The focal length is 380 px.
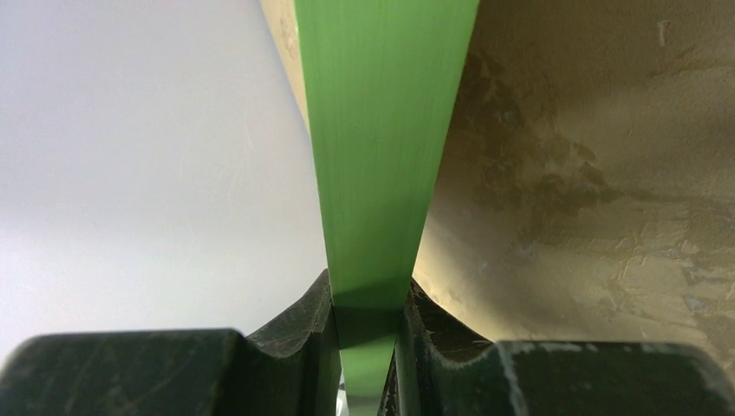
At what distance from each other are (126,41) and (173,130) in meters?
0.178

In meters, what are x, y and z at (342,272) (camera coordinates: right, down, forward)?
(-0.009, 0.016, 0.102)

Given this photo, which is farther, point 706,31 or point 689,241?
point 689,241

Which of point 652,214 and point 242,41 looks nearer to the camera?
point 652,214

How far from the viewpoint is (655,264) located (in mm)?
193

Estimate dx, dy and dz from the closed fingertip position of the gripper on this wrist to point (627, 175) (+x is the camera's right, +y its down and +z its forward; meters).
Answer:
(0.130, -0.045, 0.040)

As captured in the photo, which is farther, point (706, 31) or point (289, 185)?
point (289, 185)

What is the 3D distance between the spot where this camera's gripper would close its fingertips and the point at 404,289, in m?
0.040

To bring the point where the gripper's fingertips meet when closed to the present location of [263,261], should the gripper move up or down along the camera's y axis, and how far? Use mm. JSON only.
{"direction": "down", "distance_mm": 72}

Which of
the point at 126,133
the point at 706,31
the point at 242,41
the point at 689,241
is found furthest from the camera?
the point at 242,41

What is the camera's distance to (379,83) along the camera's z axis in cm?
6.1

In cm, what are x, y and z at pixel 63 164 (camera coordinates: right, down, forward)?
(-54.9, -8.6, 65.6)

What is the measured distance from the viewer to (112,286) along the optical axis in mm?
681

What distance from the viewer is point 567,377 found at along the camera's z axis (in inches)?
1.25

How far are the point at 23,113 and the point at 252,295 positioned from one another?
50.4cm

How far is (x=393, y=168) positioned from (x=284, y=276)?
2.436 ft

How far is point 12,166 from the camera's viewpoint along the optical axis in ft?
2.078

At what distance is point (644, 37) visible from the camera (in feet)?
0.521

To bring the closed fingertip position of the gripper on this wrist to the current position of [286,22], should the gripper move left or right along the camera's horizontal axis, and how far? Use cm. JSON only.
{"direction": "left", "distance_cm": 14.5}

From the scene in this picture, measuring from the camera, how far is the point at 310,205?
31.28 inches

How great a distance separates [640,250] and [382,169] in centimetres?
18.8

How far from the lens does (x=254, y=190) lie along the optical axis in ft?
2.491

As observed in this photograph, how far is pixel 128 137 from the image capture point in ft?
2.257

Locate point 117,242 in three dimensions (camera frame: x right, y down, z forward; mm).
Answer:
(-471, 53, 683)

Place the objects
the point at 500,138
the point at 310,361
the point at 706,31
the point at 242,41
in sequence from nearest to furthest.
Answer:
the point at 310,361, the point at 706,31, the point at 500,138, the point at 242,41

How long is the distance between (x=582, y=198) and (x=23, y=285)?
2.783 ft

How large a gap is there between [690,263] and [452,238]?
0.216 meters
